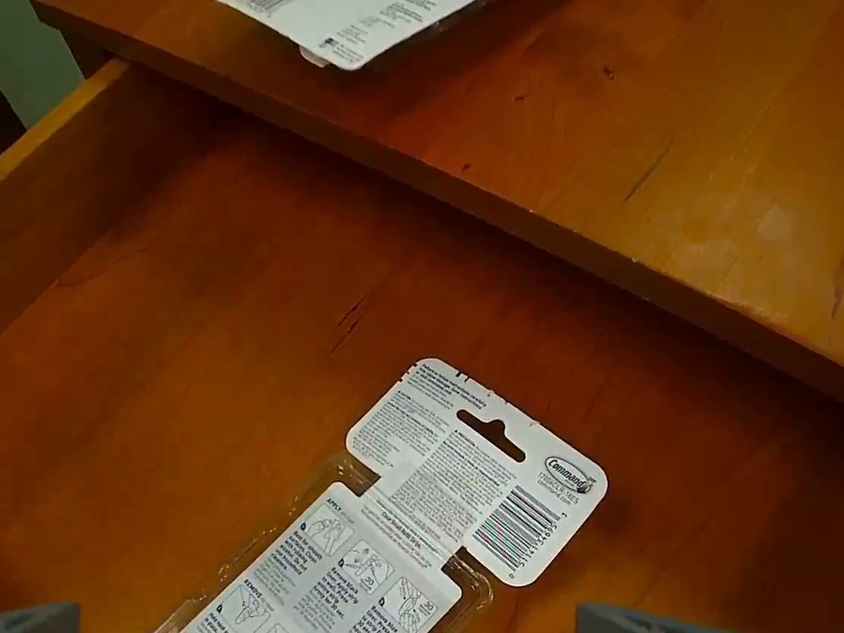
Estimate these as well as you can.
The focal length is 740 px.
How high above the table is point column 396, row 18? ~30 millimetres.
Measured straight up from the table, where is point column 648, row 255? ~0 millimetres.
